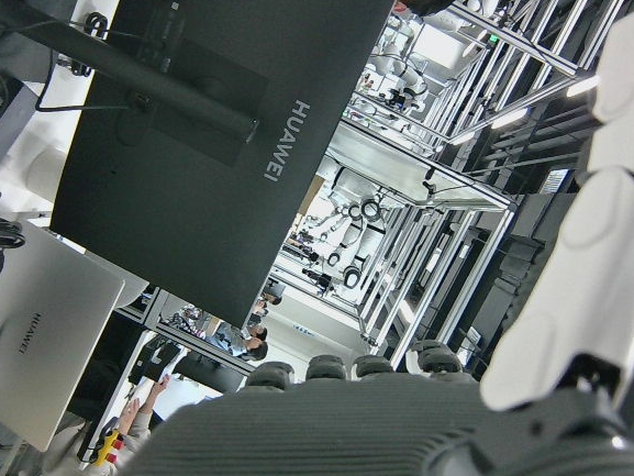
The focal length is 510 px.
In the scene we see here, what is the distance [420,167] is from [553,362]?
2.205 m

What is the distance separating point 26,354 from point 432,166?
170.6 centimetres

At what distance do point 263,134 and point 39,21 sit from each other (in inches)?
10.92

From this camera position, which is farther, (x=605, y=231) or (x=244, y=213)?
(x=244, y=213)

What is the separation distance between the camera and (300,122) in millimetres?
645

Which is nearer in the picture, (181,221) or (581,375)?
(581,375)

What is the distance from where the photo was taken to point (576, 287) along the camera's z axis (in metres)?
0.100

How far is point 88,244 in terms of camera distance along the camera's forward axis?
2.404 ft

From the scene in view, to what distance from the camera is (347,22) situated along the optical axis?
61.6 centimetres

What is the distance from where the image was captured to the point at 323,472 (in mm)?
100

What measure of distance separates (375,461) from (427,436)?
0.012 meters

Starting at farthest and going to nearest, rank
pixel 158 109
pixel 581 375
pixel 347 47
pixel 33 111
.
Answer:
pixel 33 111 → pixel 158 109 → pixel 347 47 → pixel 581 375

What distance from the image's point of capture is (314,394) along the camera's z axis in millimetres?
120

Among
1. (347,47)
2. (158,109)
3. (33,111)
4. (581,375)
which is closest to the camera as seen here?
(581,375)

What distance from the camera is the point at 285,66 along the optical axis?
2.075 ft

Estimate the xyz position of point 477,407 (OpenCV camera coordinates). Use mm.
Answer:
(36, 38, 112)

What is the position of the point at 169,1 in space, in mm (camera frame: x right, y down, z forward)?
(-185, -297, 642)

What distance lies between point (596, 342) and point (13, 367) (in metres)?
0.956

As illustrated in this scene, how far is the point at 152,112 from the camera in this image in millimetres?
669

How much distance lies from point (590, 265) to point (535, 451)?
38 millimetres

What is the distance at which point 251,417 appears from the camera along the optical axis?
111 mm

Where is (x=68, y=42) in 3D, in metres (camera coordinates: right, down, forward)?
(-0.275, -0.217, 0.568)

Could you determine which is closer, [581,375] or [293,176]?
[581,375]
